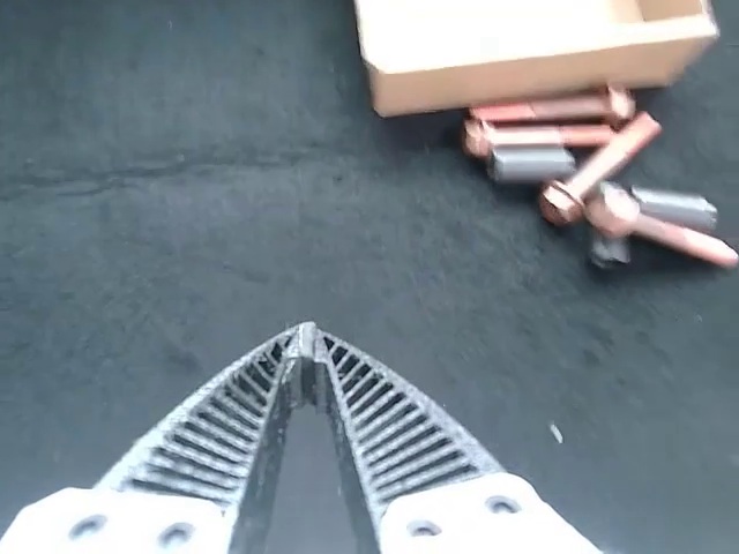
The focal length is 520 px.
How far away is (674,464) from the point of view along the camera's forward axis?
0.224 metres

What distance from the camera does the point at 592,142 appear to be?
9.63 inches

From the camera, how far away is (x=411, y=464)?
90 mm

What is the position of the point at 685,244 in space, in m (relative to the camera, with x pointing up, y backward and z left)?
(0.011, -0.231, -0.143)

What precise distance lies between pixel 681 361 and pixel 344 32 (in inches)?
8.49

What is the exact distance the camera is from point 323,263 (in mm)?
234

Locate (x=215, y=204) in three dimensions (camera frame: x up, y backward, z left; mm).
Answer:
(29, -238, 65)

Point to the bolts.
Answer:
(553, 137)

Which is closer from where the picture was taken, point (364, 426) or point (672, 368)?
point (364, 426)

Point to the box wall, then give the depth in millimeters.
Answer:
(520, 64), 212 millimeters

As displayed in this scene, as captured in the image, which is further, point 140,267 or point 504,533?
point 140,267

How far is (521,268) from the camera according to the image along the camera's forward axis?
23.5 cm

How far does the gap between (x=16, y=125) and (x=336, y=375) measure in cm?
22.2

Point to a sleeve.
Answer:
[530,165]

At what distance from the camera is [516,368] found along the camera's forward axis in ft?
0.747

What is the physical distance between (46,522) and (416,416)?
0.061 meters

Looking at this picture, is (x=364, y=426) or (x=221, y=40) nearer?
(x=364, y=426)

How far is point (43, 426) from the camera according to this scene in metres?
0.223

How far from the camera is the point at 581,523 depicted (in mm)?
219

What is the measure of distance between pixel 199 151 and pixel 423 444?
192mm
